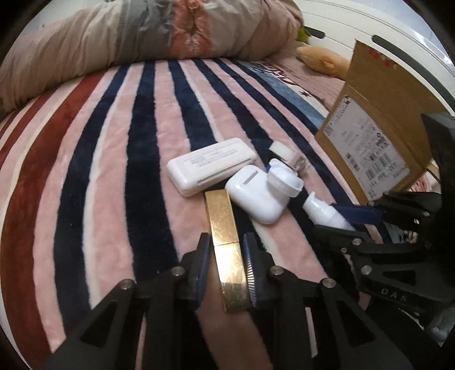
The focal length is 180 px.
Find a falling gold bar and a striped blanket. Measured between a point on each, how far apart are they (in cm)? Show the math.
Falling gold bar: pixel (228, 255), depth ≈ 10.7 cm
Striped blanket: pixel (93, 212), depth ≈ 10.8 cm
Gap in the image plane ≈ 10.9 cm
Depth gap = 10.8 - 10.7 = 0.1 cm
Total distance = √(gap in the image plane² + depth gap²) = √(10.9² + 0.1²) = 10.9 cm
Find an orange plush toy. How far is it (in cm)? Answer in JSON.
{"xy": [324, 61], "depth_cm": 32.8}
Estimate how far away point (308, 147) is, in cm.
22.4
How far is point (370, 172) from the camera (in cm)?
16.1
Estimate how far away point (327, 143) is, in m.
0.222
